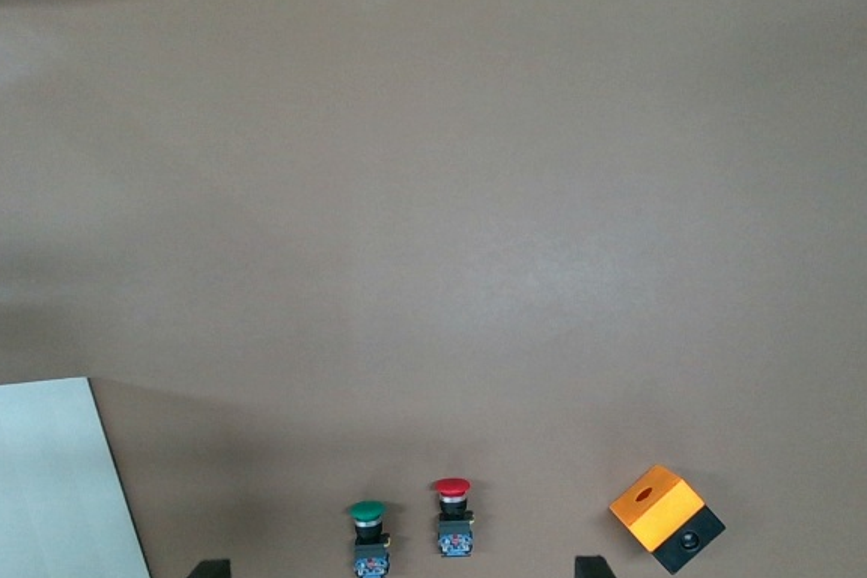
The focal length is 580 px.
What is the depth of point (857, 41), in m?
0.609
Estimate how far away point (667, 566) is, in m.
0.561
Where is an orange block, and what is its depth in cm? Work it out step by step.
Position in the image: (660, 503)
Opposite edges: (629, 530), (684, 481)
Size in pixels = √((684 − 629)² + (530 − 481)²) = 74 px
True size ≈ 7.1 cm
Distance from the camera = focal length × true size ÷ size in pixels = 580 × 7.1 ÷ 74 = 55.6 cm
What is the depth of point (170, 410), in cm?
64.4
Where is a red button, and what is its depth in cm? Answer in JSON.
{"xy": [449, 488], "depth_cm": 61.2}
